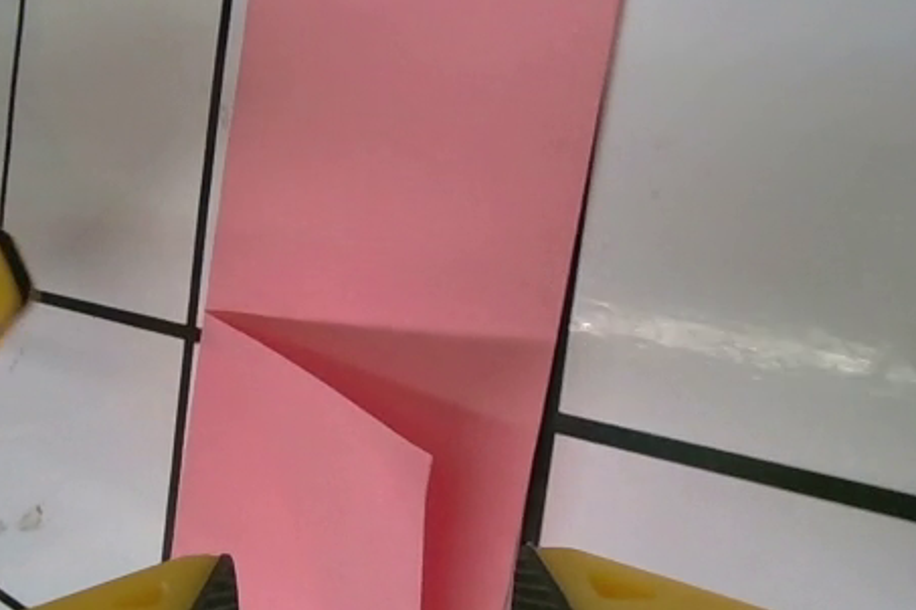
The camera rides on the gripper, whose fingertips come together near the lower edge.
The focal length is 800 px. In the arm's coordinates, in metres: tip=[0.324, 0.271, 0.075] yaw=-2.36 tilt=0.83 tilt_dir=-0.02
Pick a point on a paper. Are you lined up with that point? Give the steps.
Paper: at (423, 150)
Where the gripper would land if it went straight down: (589, 515)
Gap right in the image: about -0.031 m
Gap up in the image: about 0.073 m
Image right, in the arm's axes = (cos(yaw), sin(yaw)) = (cos(-2.36), sin(-2.36)) = (-0.710, -0.704)
Image up, in the arm's axes = (-sin(yaw), cos(yaw)) = (0.704, -0.710)
Move = gap right * image right + gap up * image up = -0.031 * (-0.710, -0.704) + 0.073 * (0.704, -0.710) = (0.073, -0.030) m
Goal = tip + move = (0.324, 0.271) + (0.073, -0.030) = (0.397, 0.241) m
Distance to move = sqrt(0.073^2 + (-0.030)^2) = 0.079 m
Lined up (within 0.02 m)? 0.079 >= 0.02, so no
